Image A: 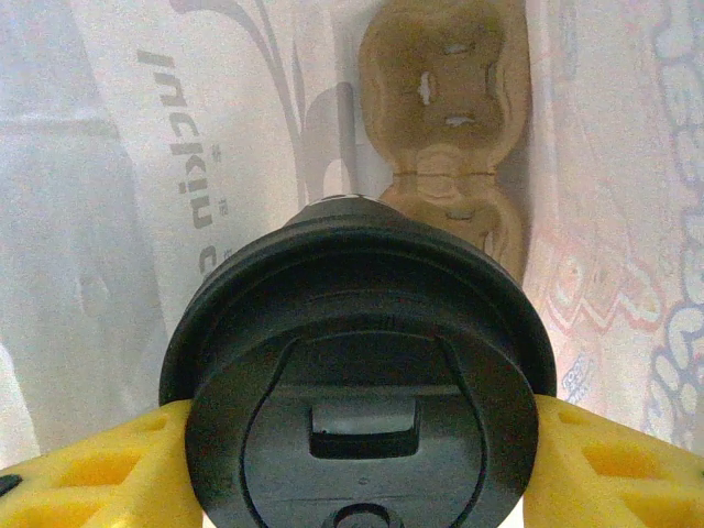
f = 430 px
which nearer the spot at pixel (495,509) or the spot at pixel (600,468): spot at pixel (600,468)
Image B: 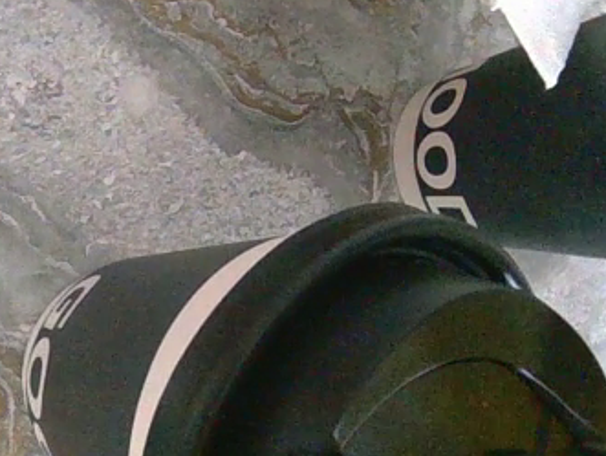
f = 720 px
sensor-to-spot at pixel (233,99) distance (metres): 0.231
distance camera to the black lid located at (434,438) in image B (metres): 0.104
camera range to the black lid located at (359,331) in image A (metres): 0.072
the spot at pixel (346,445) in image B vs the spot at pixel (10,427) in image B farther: spot at pixel (10,427) in image B
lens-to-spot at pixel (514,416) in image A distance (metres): 0.078
